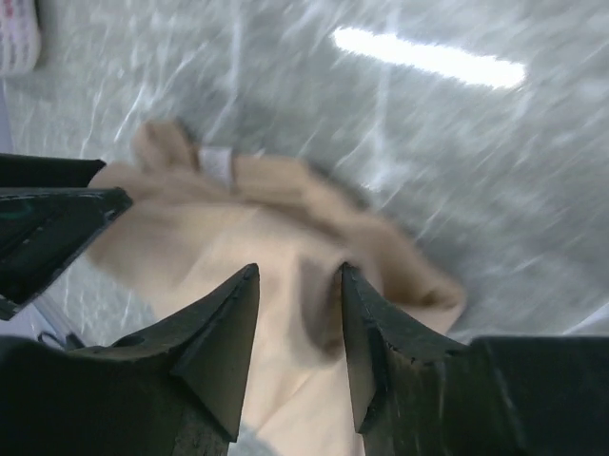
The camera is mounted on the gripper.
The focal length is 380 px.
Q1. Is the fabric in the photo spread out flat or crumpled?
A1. Crumpled

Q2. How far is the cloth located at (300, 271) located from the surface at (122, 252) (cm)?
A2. 11.7 centimeters

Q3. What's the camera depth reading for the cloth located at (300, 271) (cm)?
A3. 16.3 centimeters

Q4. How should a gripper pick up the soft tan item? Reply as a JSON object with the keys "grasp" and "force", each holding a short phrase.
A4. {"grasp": "pinch a raised fold between the fingers", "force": "gentle but firm enough not to slip"}

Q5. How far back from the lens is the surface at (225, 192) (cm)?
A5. 25.9 centimeters

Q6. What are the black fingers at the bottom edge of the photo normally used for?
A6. Gripping and picking up objects

